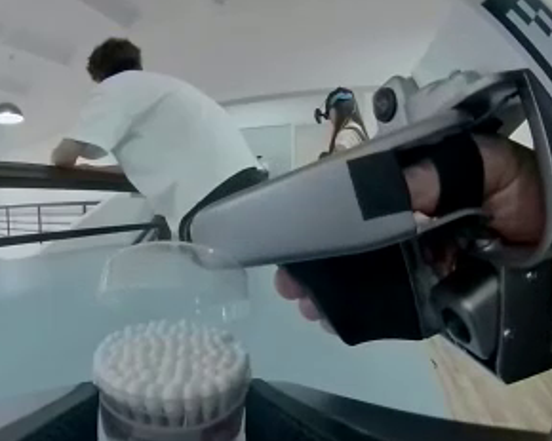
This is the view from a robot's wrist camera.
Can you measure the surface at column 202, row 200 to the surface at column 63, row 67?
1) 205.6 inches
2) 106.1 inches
1) 205.6 inches
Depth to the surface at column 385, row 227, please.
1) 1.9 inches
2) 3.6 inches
2) 3.6 inches
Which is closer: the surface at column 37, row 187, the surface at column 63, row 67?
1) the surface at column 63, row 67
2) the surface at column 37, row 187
2) the surface at column 37, row 187
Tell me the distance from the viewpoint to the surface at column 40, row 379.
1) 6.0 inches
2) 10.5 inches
1) 6.0 inches
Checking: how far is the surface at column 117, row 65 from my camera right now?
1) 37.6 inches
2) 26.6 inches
1) 37.6 inches
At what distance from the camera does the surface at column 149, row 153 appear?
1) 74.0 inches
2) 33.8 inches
2) 33.8 inches
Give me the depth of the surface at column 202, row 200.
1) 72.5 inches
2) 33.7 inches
2) 33.7 inches
